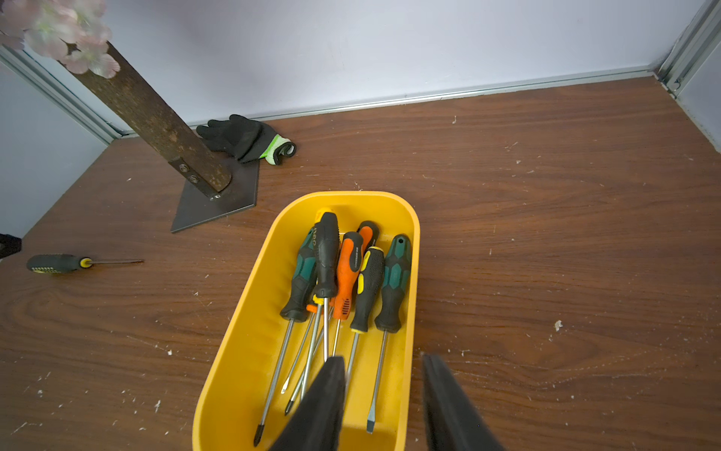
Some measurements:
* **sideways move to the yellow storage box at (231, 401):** 12.5 cm to the left.
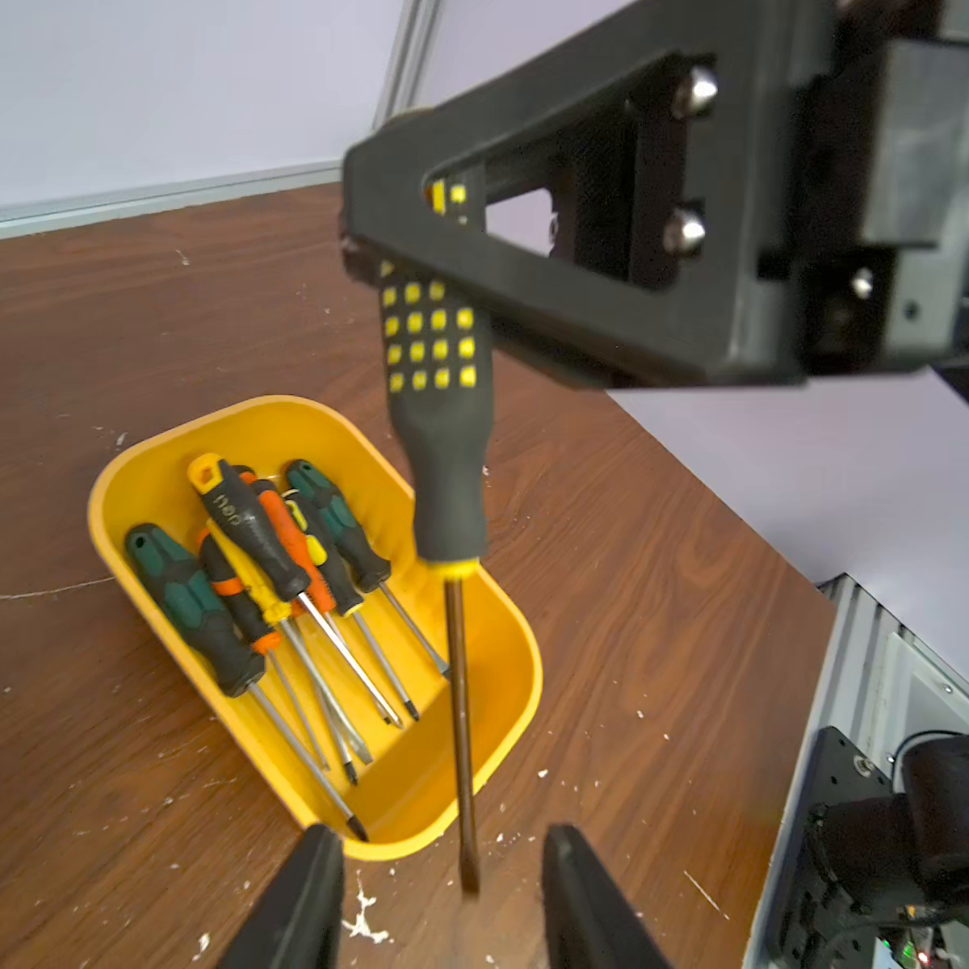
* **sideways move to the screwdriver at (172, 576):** 14.4 cm to the left.
